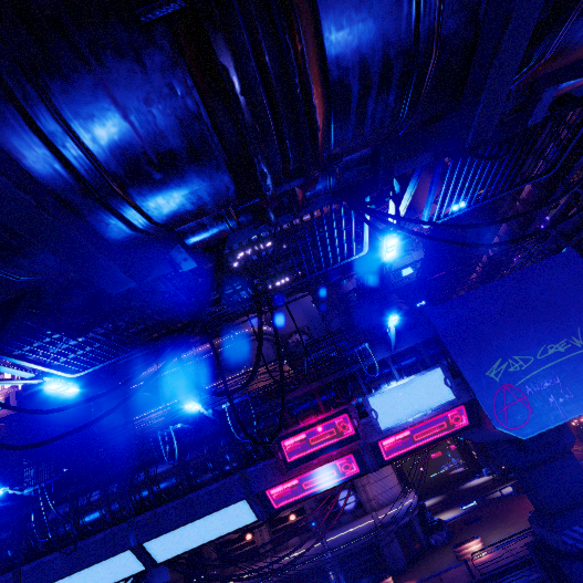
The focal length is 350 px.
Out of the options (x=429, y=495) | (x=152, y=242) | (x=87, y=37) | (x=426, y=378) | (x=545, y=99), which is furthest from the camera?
(x=429, y=495)

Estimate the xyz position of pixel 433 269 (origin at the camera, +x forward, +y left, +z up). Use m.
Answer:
(26.89, -10.93, 1.66)

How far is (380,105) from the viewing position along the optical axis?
165 centimetres

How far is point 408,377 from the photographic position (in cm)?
1426

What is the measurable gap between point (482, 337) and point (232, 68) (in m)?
16.1

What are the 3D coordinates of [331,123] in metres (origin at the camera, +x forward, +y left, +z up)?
(1.64, -0.18, 0.76)

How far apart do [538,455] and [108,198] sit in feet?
63.3

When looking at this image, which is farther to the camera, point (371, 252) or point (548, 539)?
point (371, 252)

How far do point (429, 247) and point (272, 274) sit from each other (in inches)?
428

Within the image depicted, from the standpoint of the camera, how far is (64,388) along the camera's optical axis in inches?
306

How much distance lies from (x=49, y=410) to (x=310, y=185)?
3.64 m

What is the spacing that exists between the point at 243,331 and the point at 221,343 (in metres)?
2.92

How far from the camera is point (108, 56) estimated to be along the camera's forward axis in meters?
1.21

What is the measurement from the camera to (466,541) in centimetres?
2556

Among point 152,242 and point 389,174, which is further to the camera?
point 389,174

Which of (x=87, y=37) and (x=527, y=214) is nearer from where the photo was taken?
(x=87, y=37)

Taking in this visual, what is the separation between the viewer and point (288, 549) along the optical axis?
2994cm

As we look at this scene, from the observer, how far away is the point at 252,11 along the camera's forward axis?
1.23 metres

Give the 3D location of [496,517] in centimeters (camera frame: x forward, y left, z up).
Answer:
(3093, -1875, -2067)

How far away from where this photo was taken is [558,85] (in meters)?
2.99

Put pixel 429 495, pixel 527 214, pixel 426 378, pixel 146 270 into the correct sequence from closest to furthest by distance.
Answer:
pixel 146 270, pixel 527 214, pixel 426 378, pixel 429 495

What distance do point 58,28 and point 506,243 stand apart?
362 centimetres

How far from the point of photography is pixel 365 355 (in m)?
14.9
